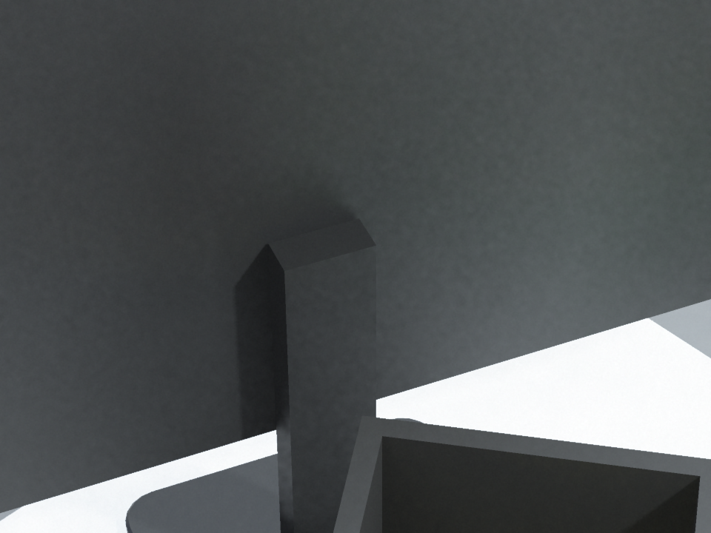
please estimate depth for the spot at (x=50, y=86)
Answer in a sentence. I'd estimate 1.13 metres.
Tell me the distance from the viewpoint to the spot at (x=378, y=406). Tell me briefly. Approximately 1.56 metres.
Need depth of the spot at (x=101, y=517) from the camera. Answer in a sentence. It's 1.48 metres away.
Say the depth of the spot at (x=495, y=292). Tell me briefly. Estimated at 1.36 metres.
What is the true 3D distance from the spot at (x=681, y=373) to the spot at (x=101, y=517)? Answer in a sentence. The distance is about 0.42 metres.
